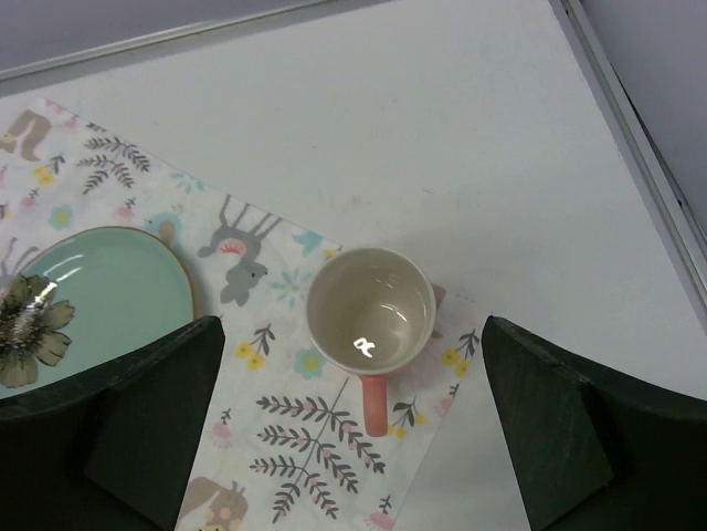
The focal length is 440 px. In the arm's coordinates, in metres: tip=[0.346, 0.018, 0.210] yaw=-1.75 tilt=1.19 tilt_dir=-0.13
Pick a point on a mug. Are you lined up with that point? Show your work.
Mug: at (371, 309)
Spot straight below the gripper: (374, 363)
Gap right in the picture ≈ -0.008 m
Gap up in the picture ≈ 0.055 m
Picture right, in the arm's axes = (cos(yaw), sin(yaw)) = (cos(-1.75), sin(-1.75)) = (-0.178, -0.984)
Picture up, in the arm's axes = (-sin(yaw), cos(yaw)) = (0.984, -0.178)
Move = gap right * picture right + gap up * picture up = -0.008 * (-0.178, -0.984) + 0.055 * (0.984, -0.178) = (0.056, -0.002) m
Goal = tip + move = (0.346, 0.018) + (0.056, -0.002) = (0.402, 0.016) m
Distance to move = sqrt(0.056^2 + (-0.002)^2) = 0.056 m
Lined up (within 0.02 m)? 0.056 >= 0.02, so no
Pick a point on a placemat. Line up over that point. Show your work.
Placemat: at (288, 459)
Spot straight below the gripper: (374, 363)
Gap right in the picture ≈ -0.074 m
Gap up in the picture ≈ -0.061 m
Picture right, in the arm's axes = (cos(yaw), sin(yaw)) = (cos(-1.75), sin(-1.75)) = (-0.178, -0.984)
Picture up, in the arm's axes = (-sin(yaw), cos(yaw)) = (0.984, -0.178)
Move = gap right * picture right + gap up * picture up = -0.074 * (-0.178, -0.984) + (-0.061) * (0.984, -0.178) = (-0.047, 0.084) m
Goal = tip + move = (0.346, 0.018) + (-0.047, 0.084) = (0.299, 0.102) m
Distance to move = sqrt((-0.047)^2 + 0.084^2) = 0.096 m
Lined up to begin with (within 0.02 m)? 0.096 >= 0.02, so no
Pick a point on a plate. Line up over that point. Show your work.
Plate: at (128, 290)
Spot straight below the gripper: (374, 363)
Gap right in the picture ≈ -0.228 m
Gap up in the picture ≈ 0.078 m
Picture right, in the arm's axes = (cos(yaw), sin(yaw)) = (cos(-1.75), sin(-1.75)) = (-0.178, -0.984)
Picture up, in the arm's axes = (-sin(yaw), cos(yaw)) = (0.984, -0.178)
Move = gap right * picture right + gap up * picture up = -0.228 * (-0.178, -0.984) + 0.078 * (0.984, -0.178) = (0.117, 0.210) m
Goal = tip + move = (0.346, 0.018) + (0.117, 0.210) = (0.463, 0.228) m
Distance to move = sqrt(0.117^2 + 0.210^2) = 0.240 m
Lined up to begin with (within 0.02 m)? 0.240 >= 0.02, so no
